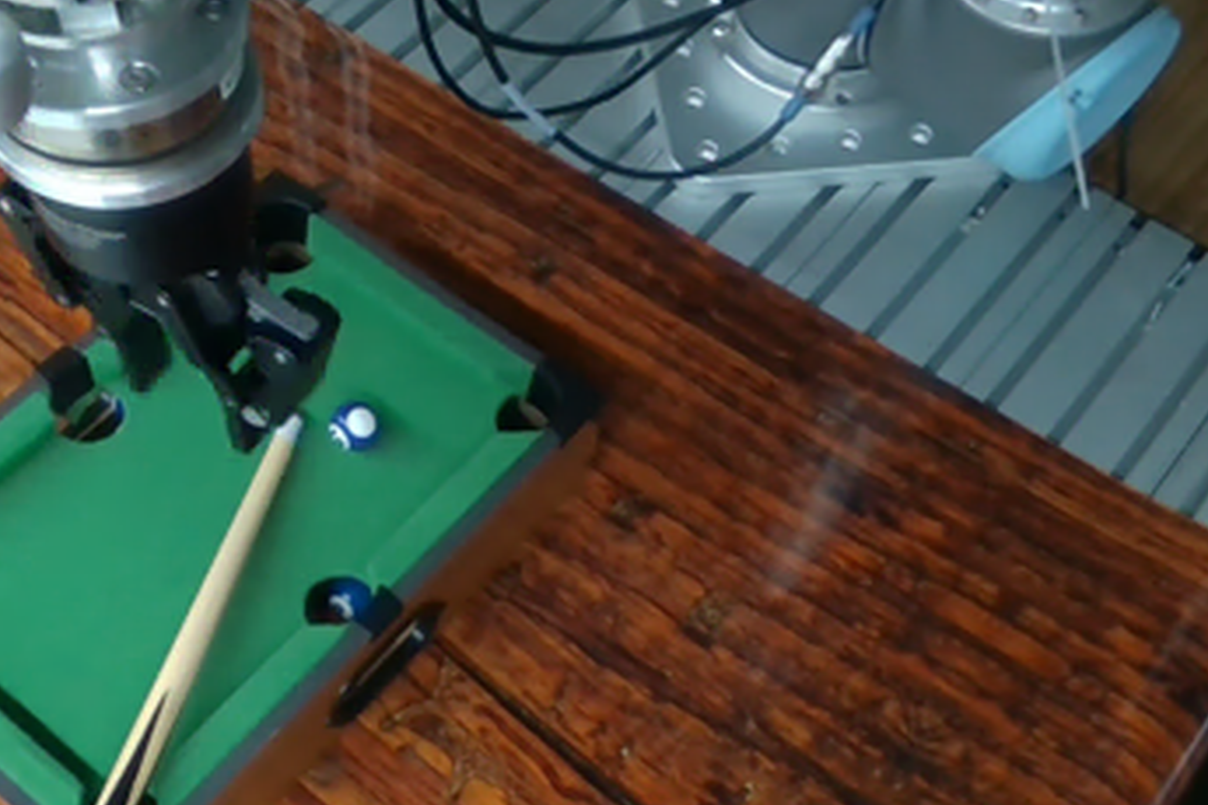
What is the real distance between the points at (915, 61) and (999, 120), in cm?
6.1
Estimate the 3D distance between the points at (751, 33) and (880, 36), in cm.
11.0
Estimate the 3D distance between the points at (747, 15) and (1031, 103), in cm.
20.9
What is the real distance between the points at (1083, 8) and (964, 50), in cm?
6.5
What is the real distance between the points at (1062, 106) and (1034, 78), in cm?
2.1
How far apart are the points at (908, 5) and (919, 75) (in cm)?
3.8
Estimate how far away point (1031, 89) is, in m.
0.86
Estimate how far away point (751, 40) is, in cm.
100.7
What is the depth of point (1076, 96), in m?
0.85
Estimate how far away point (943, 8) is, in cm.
86.4
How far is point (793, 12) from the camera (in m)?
0.96
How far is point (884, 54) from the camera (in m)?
0.92
